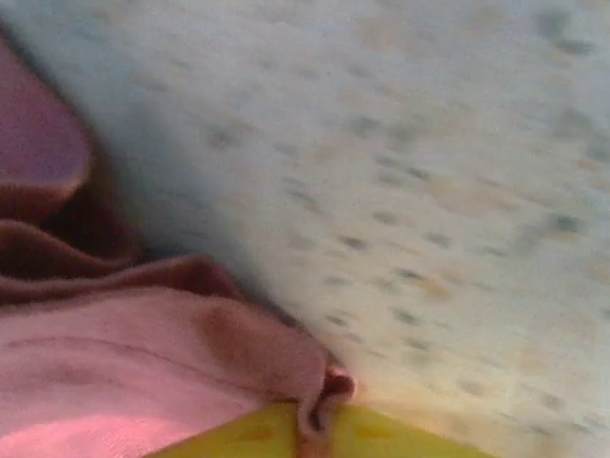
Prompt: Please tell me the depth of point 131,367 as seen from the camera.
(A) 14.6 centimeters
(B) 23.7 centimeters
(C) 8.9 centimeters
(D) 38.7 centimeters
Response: C

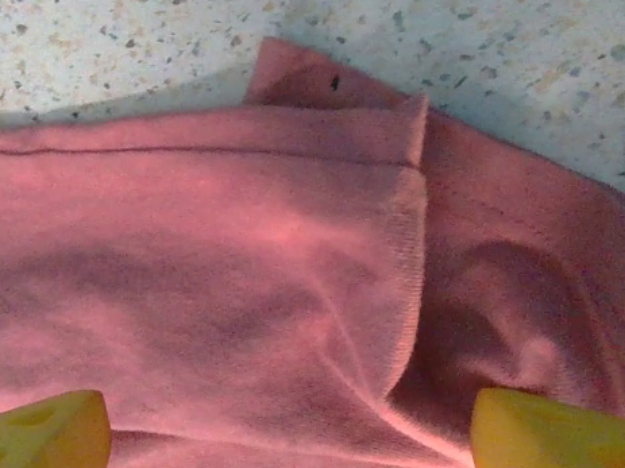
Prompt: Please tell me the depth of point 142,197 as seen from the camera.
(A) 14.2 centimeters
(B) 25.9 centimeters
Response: A

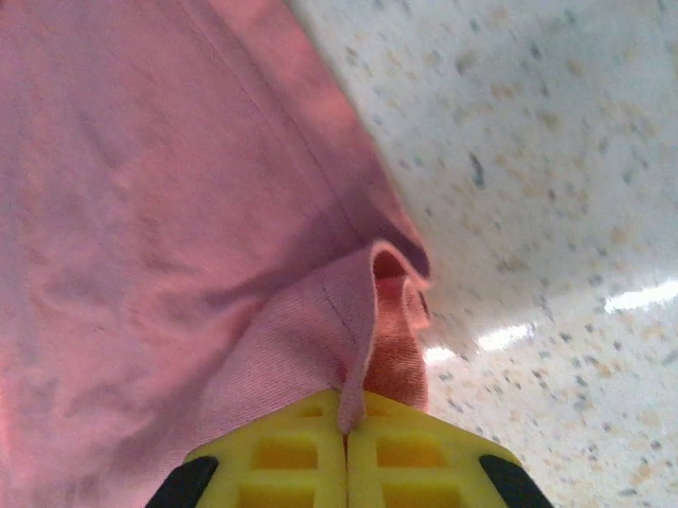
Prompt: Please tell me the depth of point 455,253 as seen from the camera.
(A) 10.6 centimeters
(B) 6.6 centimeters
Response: A

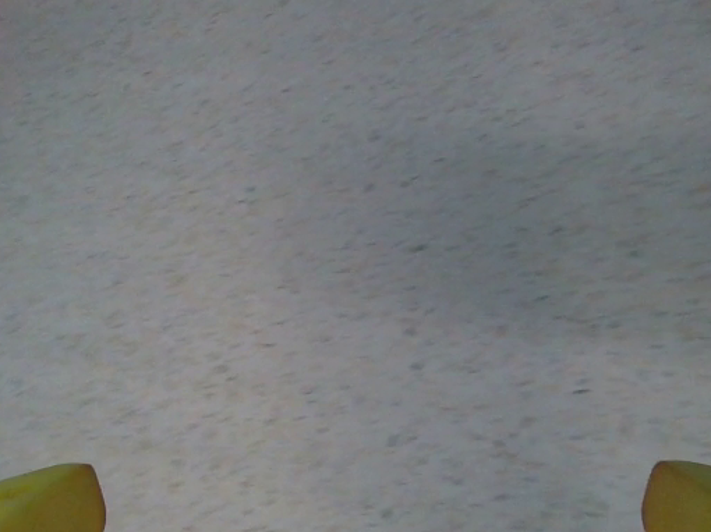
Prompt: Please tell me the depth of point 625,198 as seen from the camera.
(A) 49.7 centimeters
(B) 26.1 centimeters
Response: B

